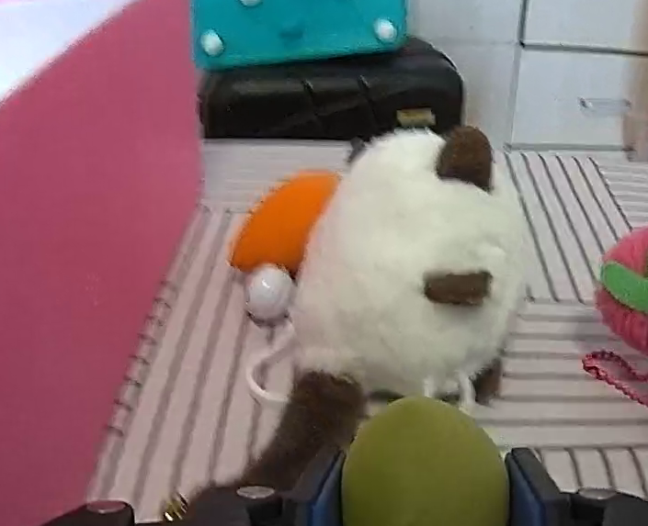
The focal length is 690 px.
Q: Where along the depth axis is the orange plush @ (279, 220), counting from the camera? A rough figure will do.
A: 25 centimetres.
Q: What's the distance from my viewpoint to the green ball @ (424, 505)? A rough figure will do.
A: 13 centimetres.
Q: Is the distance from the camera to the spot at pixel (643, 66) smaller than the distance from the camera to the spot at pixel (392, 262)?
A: No.
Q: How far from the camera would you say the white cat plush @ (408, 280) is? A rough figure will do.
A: 18 centimetres.
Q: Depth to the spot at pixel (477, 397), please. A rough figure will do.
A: 21 centimetres.
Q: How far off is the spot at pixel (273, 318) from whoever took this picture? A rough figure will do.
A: 24 centimetres.
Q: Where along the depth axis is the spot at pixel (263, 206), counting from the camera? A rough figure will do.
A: 26 centimetres.
